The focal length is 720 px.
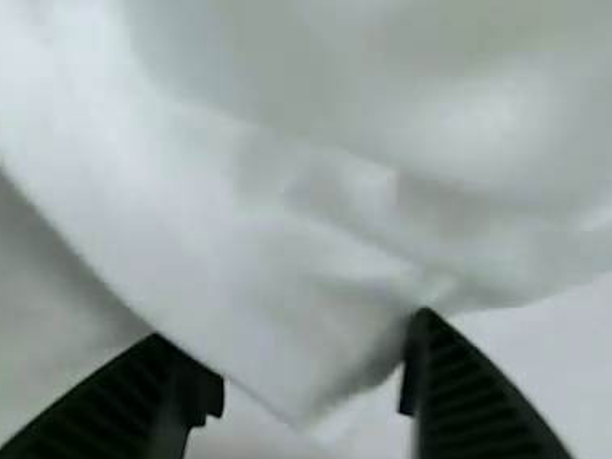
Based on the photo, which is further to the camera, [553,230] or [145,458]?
[553,230]

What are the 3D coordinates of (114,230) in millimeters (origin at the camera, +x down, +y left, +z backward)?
(0, 30, -111)

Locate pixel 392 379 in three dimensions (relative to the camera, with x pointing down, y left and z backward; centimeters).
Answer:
(2.7, -1.6, -13.2)

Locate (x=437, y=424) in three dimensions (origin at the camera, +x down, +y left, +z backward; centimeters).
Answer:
(2.6, -1.8, -9.9)

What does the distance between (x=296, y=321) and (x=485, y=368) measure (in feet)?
0.10

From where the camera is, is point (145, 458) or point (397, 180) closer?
point (145, 458)

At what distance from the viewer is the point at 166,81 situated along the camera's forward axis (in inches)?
4.18

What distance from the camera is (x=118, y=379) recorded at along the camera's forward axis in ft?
0.35

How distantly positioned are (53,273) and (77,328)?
0.46 inches

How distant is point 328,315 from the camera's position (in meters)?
0.12

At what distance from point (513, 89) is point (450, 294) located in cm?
3.5

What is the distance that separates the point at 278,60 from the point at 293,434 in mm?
72

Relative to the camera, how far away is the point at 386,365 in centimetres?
12.9

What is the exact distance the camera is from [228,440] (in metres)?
0.14

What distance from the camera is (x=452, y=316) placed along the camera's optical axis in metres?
0.13

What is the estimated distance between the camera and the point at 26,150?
101 mm

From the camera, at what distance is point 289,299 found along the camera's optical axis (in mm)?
123

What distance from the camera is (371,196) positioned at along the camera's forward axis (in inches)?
4.63

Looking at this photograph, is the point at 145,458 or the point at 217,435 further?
the point at 217,435

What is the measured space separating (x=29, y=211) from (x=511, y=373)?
0.297ft
